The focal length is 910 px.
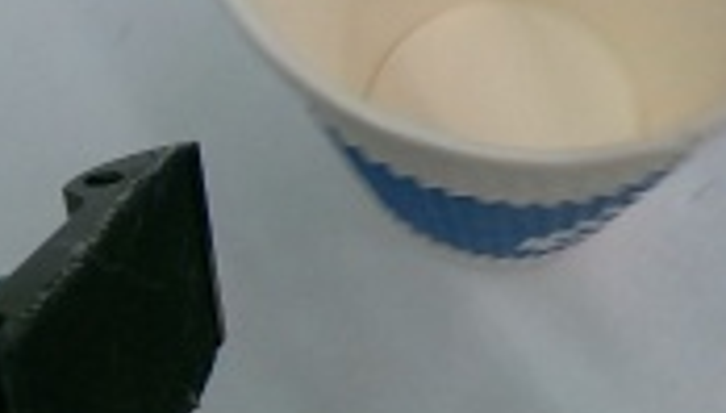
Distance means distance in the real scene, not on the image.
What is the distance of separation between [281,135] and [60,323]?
11.7 cm

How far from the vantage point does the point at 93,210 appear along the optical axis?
0.088m

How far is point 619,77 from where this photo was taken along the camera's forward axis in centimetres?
18.6

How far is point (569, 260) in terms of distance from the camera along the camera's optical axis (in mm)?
176

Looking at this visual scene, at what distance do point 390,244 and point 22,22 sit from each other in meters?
0.092

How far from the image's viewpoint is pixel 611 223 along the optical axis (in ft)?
0.579

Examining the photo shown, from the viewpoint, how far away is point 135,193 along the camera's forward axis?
0.091 metres

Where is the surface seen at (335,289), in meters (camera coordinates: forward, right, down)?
(0.180, -0.005, 0.016)

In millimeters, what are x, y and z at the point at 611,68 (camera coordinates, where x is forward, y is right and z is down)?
(186, 52, -29)

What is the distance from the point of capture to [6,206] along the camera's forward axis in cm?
19.3

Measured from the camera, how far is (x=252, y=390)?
6.91 inches

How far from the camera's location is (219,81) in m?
0.196

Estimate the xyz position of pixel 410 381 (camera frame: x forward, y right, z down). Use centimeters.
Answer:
(17.2, 1.0, 3.3)

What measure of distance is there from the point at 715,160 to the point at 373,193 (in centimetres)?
7.0

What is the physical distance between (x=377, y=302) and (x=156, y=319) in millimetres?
89

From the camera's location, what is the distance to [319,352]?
0.176 metres
